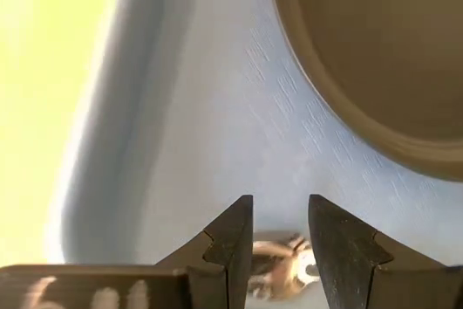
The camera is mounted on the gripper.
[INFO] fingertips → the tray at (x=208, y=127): 0.087 m
